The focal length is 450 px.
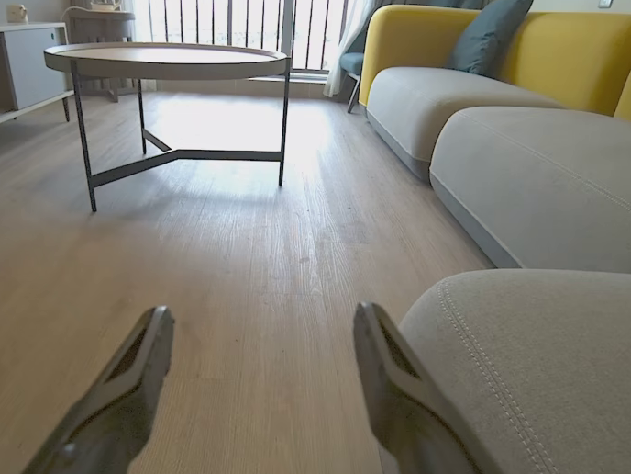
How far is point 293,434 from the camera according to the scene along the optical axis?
71.7 cm

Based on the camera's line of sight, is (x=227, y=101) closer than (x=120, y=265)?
No

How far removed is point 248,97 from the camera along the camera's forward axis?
11.146 feet

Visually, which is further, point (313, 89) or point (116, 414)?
point (313, 89)

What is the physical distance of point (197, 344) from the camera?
88.8 centimetres

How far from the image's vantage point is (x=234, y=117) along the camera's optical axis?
279.5 cm

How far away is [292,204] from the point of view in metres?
1.589

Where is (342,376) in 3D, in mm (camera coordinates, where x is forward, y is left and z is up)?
(852, -49, -258)

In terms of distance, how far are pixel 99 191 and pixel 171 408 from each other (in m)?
1.101

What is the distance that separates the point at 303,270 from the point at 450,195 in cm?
59.0

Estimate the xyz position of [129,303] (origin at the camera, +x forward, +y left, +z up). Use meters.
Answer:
(0.989, 0.419, -0.152)

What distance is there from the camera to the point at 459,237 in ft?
4.728

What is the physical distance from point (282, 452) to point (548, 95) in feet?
6.024

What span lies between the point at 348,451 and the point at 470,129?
41.15 inches

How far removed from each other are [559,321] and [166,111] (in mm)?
2838

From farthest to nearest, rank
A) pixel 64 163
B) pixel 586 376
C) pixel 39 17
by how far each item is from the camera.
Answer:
pixel 39 17, pixel 64 163, pixel 586 376

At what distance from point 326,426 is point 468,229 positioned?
0.830 metres

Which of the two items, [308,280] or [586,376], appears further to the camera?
[308,280]

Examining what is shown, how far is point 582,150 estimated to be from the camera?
1052 mm

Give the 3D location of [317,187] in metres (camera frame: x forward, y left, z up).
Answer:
(1.747, -0.006, 0.184)

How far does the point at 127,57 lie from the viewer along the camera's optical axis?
128.5 centimetres

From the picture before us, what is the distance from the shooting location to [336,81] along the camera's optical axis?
3600 millimetres

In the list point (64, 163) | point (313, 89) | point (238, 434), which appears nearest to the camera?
point (238, 434)
